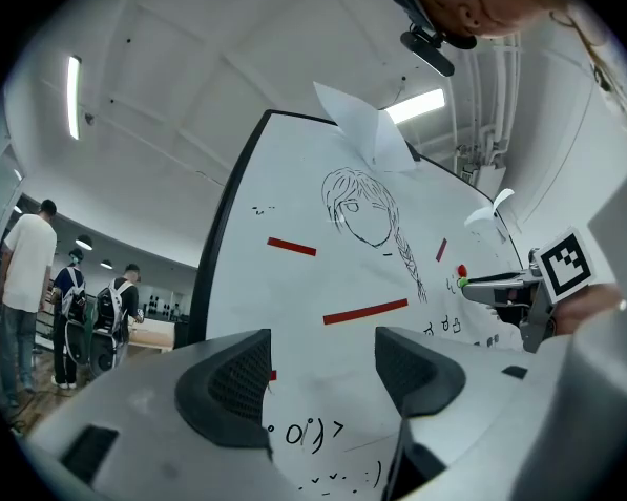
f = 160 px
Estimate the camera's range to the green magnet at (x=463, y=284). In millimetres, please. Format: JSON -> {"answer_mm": 194}
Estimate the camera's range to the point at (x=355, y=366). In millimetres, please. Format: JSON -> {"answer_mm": 154}
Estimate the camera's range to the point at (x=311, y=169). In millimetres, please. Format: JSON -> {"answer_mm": 278}
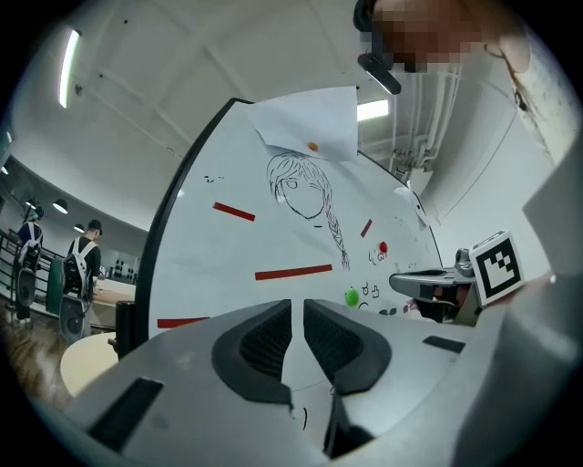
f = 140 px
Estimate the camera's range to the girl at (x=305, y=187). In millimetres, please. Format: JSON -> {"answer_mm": 278}
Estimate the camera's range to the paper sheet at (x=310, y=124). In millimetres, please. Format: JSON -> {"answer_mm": 342}
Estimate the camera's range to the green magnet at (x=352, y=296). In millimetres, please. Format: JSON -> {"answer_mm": 222}
